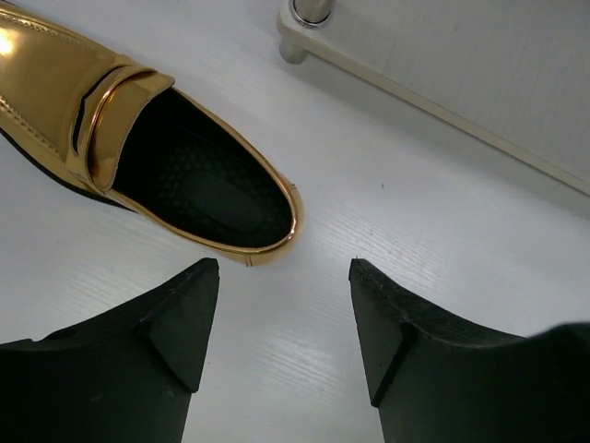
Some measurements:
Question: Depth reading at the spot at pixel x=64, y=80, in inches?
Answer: approximately 8.6 inches

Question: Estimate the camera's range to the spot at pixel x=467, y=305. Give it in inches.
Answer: approximately 13.5 inches

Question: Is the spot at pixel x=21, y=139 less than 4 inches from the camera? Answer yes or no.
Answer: no

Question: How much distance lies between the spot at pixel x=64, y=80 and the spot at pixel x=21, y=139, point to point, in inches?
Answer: approximately 2.2 inches

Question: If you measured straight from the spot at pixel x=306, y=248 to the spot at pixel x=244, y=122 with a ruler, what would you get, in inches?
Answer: approximately 4.7 inches

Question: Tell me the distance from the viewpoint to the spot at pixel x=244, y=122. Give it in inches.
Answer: approximately 11.8 inches

